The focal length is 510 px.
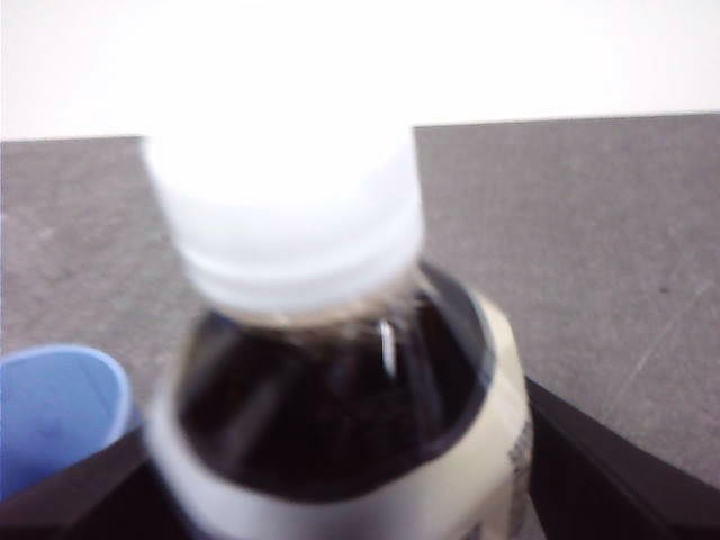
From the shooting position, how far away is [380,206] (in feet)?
0.93

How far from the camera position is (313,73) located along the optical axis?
1.842 ft

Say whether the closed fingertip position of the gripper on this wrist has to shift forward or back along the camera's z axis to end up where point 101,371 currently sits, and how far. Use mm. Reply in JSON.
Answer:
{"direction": "forward", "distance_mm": 53}

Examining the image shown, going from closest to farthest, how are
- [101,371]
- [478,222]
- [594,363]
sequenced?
[101,371] → [594,363] → [478,222]

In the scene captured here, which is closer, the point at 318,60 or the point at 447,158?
the point at 447,158

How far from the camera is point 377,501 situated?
0.06 metres

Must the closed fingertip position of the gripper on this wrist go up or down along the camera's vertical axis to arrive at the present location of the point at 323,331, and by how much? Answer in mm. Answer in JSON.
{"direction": "up", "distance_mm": 21}

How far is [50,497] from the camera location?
72 mm

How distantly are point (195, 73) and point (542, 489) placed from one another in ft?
1.96

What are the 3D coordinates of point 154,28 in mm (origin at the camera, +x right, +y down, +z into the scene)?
(-233, -261, 555)

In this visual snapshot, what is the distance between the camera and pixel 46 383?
0.611 ft

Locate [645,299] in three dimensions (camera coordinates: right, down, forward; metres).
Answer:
(0.175, 0.020, 0.322)

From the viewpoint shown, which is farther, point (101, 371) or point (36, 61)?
point (36, 61)

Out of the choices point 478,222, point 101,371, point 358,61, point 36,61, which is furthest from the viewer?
point 36,61

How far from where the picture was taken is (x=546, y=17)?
0.49m

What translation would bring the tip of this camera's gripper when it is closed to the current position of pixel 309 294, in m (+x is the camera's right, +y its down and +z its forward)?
(-0.019, -0.022, 0.029)

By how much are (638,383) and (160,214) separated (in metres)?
0.42

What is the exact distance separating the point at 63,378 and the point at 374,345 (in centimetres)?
16.5

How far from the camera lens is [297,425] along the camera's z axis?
6.7cm

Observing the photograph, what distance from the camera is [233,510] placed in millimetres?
65

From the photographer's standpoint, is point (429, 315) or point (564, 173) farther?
point (564, 173)

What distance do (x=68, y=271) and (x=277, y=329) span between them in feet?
1.36

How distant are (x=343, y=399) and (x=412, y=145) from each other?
0.49m

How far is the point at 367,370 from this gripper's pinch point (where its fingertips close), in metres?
0.06

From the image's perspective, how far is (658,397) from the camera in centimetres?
26.4

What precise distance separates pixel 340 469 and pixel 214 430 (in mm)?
18

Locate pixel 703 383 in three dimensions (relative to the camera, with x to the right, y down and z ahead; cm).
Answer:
(17.6, 6.0, 26.8)
